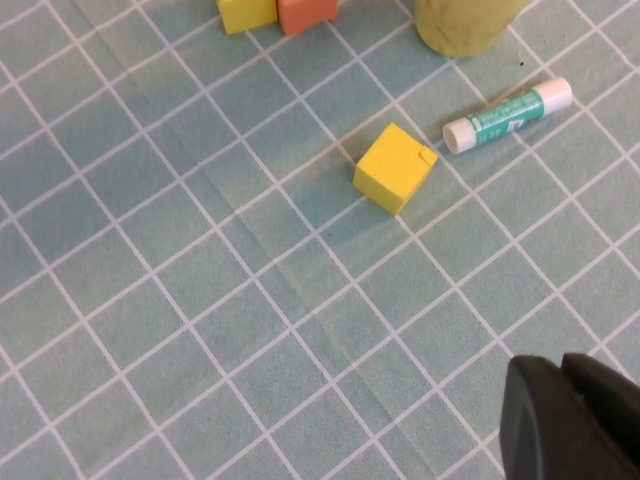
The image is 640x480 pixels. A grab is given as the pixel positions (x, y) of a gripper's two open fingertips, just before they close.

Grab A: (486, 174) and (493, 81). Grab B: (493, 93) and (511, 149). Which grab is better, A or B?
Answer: B

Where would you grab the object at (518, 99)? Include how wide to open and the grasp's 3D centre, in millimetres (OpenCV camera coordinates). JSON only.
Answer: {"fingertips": [[490, 94], [520, 147]], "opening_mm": 41, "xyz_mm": [118, -82, 392]}

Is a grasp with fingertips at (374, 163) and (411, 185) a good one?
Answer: No

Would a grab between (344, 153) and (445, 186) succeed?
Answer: Yes

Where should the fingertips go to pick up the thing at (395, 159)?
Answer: [[354, 150], [428, 204]]

